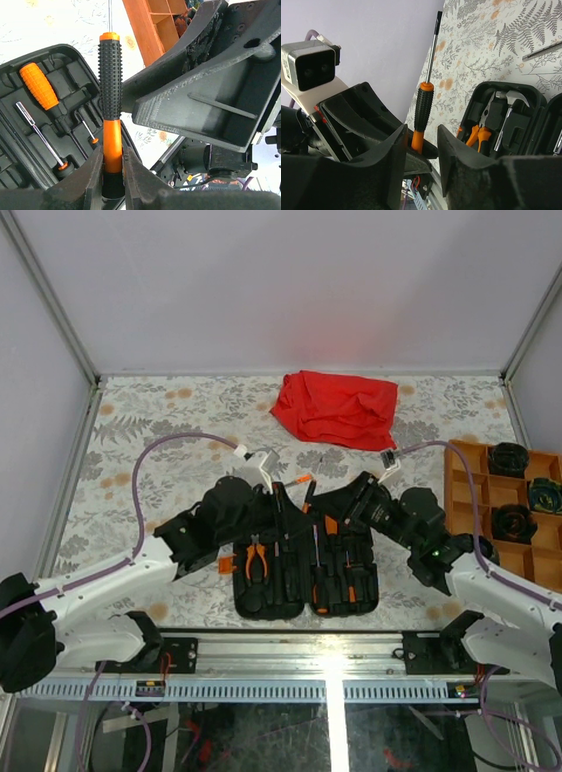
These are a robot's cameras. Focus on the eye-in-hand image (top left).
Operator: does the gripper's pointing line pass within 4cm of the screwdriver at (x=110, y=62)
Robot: nope
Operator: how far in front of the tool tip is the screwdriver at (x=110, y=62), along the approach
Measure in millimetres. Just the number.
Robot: 11
